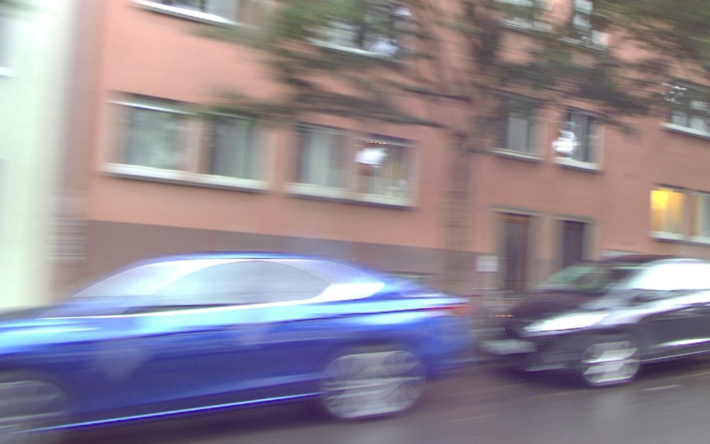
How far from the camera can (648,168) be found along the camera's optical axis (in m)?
14.9

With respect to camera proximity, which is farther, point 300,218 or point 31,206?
point 300,218

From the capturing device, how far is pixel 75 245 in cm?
1046

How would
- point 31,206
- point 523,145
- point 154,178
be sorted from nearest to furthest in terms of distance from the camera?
1. point 31,206
2. point 154,178
3. point 523,145

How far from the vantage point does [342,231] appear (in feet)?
39.4

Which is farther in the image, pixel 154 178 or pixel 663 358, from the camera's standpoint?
pixel 154 178

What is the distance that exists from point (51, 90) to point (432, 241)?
7509 millimetres

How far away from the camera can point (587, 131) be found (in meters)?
15.9

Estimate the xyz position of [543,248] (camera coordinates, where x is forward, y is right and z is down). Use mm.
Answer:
(13686, 4545, 611)

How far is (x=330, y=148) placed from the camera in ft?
41.4

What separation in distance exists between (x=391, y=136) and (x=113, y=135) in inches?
207

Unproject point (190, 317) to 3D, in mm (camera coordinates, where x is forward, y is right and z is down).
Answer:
(4724, -1262, 714)

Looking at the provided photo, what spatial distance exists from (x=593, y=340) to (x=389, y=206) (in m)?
6.66

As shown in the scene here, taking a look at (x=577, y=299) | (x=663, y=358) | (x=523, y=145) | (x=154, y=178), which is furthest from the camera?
(x=523, y=145)

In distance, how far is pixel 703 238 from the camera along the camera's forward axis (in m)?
15.4

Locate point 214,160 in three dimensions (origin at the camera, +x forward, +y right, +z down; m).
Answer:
(15.99, -3.64, -1.55)

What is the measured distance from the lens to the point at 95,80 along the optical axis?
35.0 feet

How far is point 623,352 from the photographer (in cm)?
646

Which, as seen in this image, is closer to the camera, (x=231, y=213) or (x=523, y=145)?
(x=231, y=213)

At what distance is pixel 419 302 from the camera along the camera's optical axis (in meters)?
5.57

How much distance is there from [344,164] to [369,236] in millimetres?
1518

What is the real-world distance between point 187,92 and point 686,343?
29.8 ft

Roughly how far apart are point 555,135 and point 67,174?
1038 centimetres
